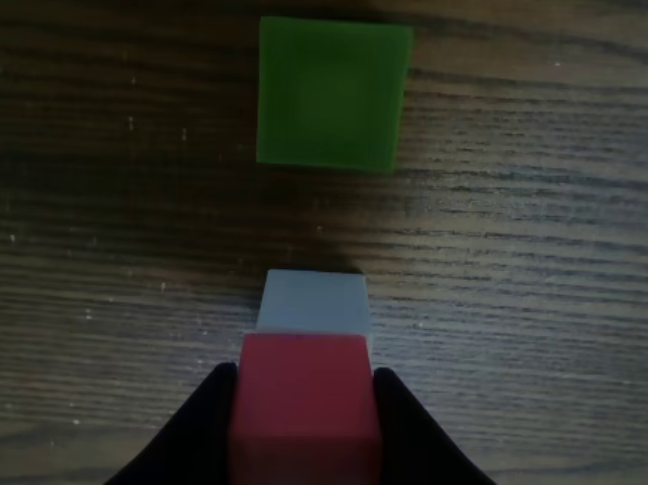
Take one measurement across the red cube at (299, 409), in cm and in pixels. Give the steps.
Real size ~ 2.4 cm
Edge pixels: (233, 409), (376, 409)
Size in the image = 376 - 233 = 143 px
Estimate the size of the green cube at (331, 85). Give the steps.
Real size ~ 2.6 cm
Edge pixels: (325, 166), (337, 21)
Size in the image = sqrt((337 - 325)**2 + (166 - 21)**2) = 145 px
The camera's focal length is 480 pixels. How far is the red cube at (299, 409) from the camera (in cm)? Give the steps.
Depth = focal length * real size / size in the image = 480 * 2.4 / 143 = 8.1 cm
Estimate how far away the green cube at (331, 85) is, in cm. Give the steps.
Depth = focal length * real size / size in the image = 480 * 2.6 / 145 = 8.6 cm
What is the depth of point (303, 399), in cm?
8.2
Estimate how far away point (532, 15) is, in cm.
10.3
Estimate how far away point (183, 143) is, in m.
0.12
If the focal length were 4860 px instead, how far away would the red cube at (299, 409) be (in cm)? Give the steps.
Depth = focal length * real size / size in the image = 4860 * 2.4 / 143 = 81.6 cm
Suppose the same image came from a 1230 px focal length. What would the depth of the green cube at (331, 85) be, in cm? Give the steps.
Depth = focal length * real size / size in the image = 1230 * 2.6 / 145 = 22.1 cm
